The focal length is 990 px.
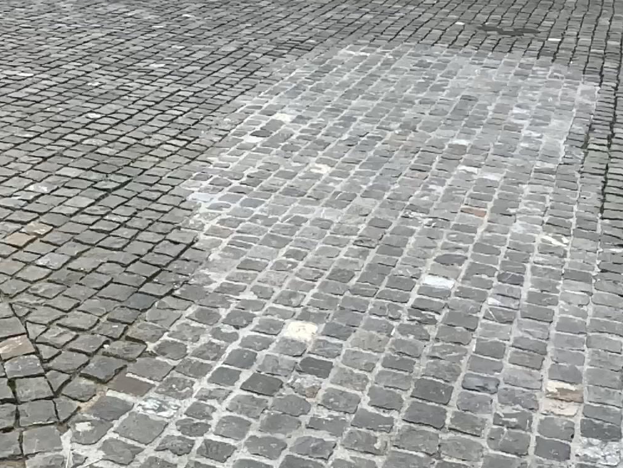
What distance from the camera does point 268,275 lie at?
3474mm

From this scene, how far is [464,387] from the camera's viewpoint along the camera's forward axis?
2.89 metres

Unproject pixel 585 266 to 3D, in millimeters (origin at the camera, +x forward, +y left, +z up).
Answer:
(3815, -1014, -116)

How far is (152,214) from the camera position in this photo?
3.93 meters

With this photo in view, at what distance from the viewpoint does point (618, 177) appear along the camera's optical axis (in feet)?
15.9

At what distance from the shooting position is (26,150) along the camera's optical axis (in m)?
4.60

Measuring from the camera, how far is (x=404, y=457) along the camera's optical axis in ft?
8.39

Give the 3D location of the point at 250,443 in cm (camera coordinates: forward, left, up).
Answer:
(254, 16, -53)

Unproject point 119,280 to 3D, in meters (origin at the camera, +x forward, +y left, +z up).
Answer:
(3.35, 0.65, -0.16)

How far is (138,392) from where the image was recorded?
107 inches

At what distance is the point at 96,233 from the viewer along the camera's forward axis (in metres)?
3.71

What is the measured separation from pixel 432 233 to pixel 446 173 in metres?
0.78

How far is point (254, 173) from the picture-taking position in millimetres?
4502
